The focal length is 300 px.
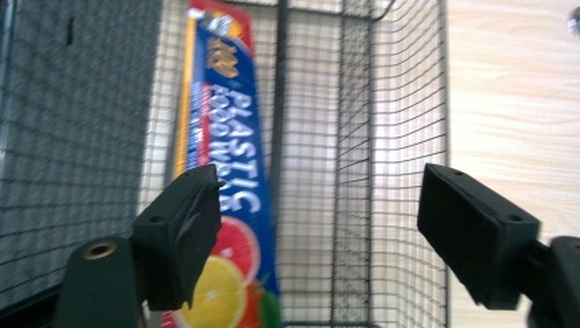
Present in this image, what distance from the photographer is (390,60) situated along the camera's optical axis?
0.354 metres

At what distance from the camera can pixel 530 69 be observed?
14.85 inches

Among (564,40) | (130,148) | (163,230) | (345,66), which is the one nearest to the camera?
(163,230)

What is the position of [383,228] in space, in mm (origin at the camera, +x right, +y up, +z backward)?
(105, -73, -335)

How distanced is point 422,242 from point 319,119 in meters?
0.183

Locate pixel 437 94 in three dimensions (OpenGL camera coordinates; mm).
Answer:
(177, 84, -357)

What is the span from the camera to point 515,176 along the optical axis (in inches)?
14.15

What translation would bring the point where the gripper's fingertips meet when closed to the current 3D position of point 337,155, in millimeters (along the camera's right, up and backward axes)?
(43, 18, -221)

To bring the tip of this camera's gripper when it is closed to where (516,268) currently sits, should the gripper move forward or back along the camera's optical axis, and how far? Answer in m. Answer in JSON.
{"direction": "back", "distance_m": 0.047}

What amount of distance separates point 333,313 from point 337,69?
0.272 meters

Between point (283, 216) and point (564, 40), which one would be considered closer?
point (283, 216)

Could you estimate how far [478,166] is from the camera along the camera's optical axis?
0.355 m

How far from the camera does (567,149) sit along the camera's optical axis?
1.220 ft

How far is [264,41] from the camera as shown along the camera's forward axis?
13.14 inches

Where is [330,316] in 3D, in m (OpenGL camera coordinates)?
(0.043, -0.164, -0.318)

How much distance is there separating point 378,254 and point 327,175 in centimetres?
10.5

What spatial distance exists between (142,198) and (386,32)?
0.338 meters

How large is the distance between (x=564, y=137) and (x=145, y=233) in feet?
1.612

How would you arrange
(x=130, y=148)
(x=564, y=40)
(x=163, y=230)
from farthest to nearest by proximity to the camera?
(x=564, y=40)
(x=130, y=148)
(x=163, y=230)

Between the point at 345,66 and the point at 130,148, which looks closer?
the point at 130,148

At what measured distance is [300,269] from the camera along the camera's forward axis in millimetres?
320

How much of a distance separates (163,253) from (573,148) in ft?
1.628

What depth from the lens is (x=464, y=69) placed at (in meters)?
0.366

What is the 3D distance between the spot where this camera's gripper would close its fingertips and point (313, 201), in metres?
0.218

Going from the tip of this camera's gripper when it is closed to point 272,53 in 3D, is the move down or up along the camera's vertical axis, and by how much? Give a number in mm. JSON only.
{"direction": "up", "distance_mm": 131}

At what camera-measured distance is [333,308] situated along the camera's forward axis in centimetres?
31.8

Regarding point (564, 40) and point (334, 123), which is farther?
point (564, 40)
